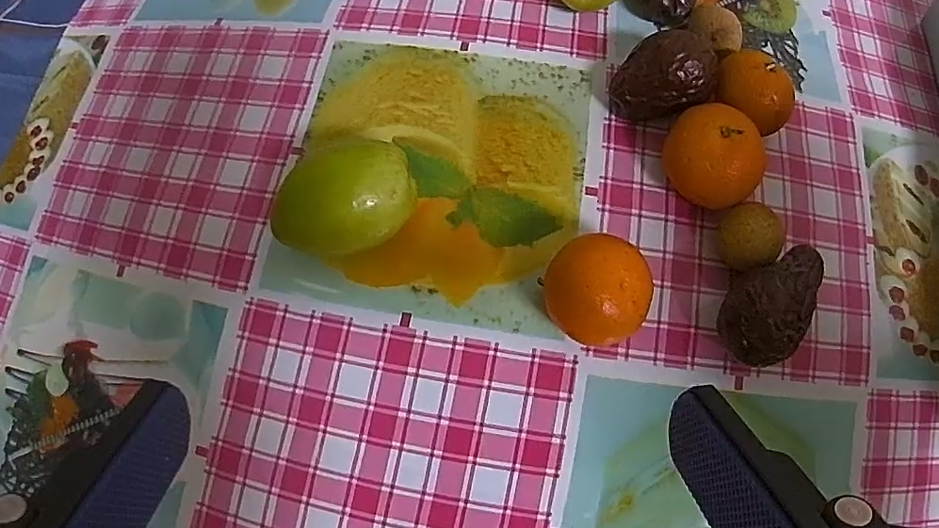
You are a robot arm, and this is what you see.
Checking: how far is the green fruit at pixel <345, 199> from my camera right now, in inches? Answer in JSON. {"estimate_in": 7.3}
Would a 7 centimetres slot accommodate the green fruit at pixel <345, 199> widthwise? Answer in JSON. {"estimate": true}
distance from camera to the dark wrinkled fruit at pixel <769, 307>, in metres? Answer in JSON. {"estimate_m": 0.160}
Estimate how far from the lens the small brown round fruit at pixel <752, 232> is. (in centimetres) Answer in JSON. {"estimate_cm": 17.7}
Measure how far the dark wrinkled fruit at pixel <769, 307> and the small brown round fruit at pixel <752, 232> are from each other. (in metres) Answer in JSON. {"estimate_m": 0.029}
